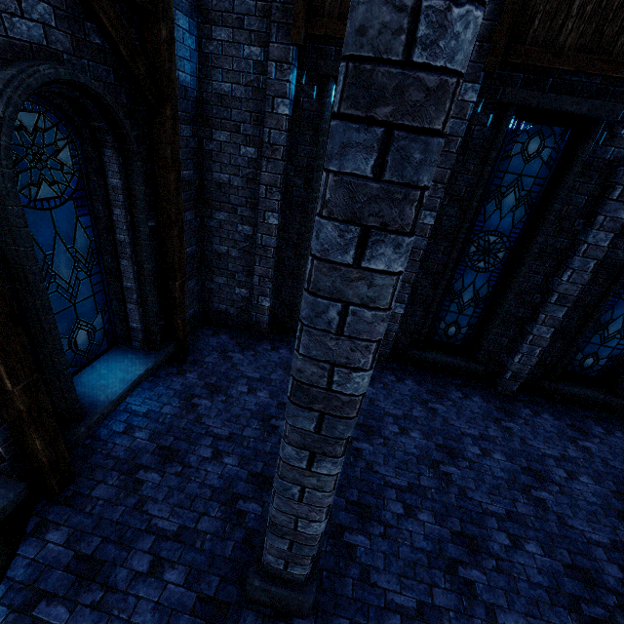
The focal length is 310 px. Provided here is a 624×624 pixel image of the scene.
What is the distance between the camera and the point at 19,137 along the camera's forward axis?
342cm

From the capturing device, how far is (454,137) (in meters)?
5.18

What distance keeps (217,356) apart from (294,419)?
5174mm

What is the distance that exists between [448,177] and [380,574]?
19.8ft

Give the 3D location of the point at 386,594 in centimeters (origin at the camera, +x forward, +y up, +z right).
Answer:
(368, -333, 88)

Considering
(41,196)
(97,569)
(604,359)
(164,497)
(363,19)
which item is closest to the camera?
(363,19)

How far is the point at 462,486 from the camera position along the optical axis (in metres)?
5.05

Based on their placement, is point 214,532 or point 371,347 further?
point 214,532

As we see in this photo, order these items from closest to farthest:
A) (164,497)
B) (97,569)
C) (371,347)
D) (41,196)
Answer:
(371,347), (97,569), (41,196), (164,497)

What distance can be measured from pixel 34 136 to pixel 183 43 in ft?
9.67

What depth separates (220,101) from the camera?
5672 millimetres

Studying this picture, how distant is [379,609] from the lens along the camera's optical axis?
3.54 m

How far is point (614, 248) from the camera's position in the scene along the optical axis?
5680 mm

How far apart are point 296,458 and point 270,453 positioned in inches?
119

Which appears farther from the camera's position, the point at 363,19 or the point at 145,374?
the point at 145,374

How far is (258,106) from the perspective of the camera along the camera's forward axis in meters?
5.59

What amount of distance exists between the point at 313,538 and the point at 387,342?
495cm

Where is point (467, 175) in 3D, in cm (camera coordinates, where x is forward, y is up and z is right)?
(561, 246, 280)

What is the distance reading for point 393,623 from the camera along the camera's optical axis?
11.3 feet

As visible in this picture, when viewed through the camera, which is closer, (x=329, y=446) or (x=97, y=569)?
(x=329, y=446)

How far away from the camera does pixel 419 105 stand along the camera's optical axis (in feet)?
4.00

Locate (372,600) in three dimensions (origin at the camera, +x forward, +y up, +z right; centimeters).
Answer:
(361, -333, 70)

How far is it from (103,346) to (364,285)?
543cm
